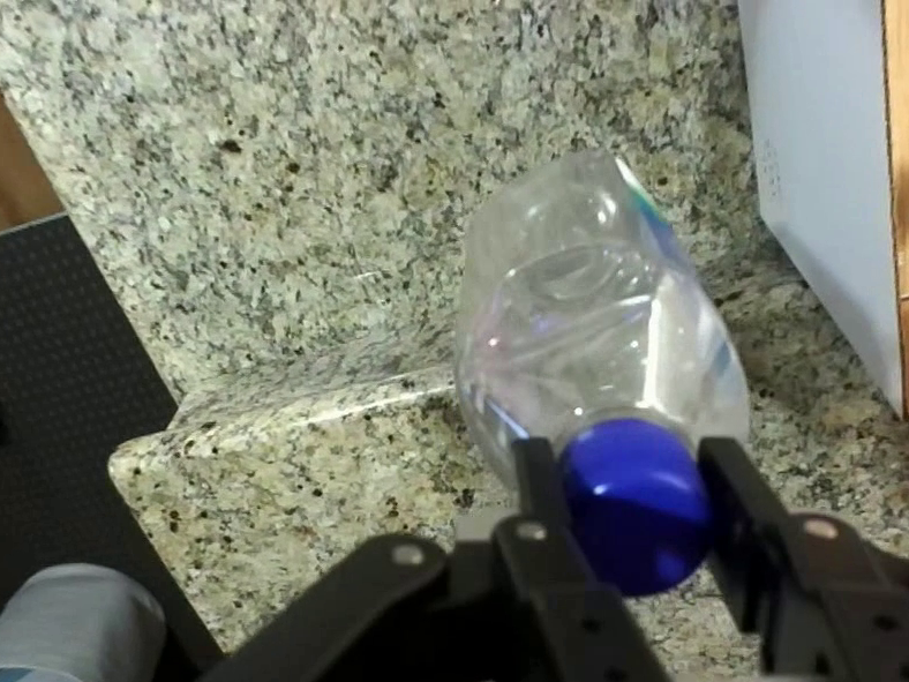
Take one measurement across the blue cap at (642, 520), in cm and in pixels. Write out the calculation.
Actual span ~ 3.4 cm
Opposite edges: (603, 421), (670, 588)
Span in pixels = sqrt((670 - 603)**2 + (588 - 421)**2) = 180 px
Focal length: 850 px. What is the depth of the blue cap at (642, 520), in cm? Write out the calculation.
Distance from the camera = focal length * actual span / span in pixels = 850 * 3.4 / 180 = 16.1 cm
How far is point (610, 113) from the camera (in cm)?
54.3
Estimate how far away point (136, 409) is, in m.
1.675
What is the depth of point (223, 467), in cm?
55.6
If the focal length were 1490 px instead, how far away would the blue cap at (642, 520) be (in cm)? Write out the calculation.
Distance from the camera = focal length * actual span / span in pixels = 1490 * 3.4 / 180 = 28.1 cm
